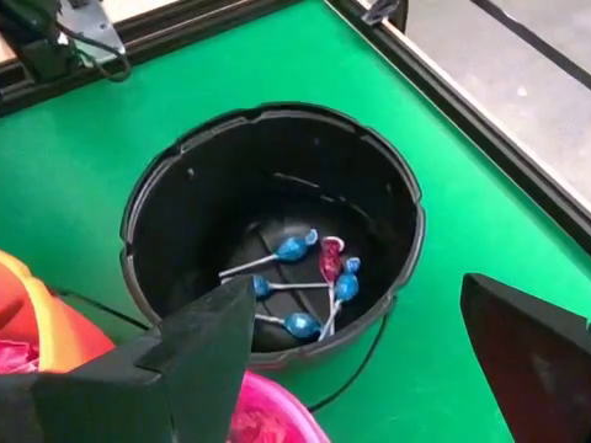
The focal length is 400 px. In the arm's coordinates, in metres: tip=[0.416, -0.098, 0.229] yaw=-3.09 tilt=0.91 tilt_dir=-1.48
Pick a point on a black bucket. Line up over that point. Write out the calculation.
Black bucket: at (271, 234)
Where the gripper would land: (354, 404)
Offset right in the image ≈ -0.072 m
Offset up in the image ≈ 0.143 m
Image right, in the arm's axes = (cos(yaw), sin(yaw)) = (cos(-3.09), sin(-3.09)) = (-0.999, -0.052)
Image up, in the arm's axes = (-sin(yaw), cos(yaw)) = (0.052, -0.999)
Move = offset right * image right + offset up * image up = -0.072 * (-0.999, -0.052) + 0.143 * (0.052, -0.999) = (0.079, -0.139) m
Target = tip + move = (0.416, -0.098) + (0.079, -0.139) = (0.495, -0.237) m
Length of the move = sqrt(0.079^2 + (-0.139)^2) = 0.160 m
Lined up to begin with (within 0.02 m)? 0.160 >= 0.02, so no
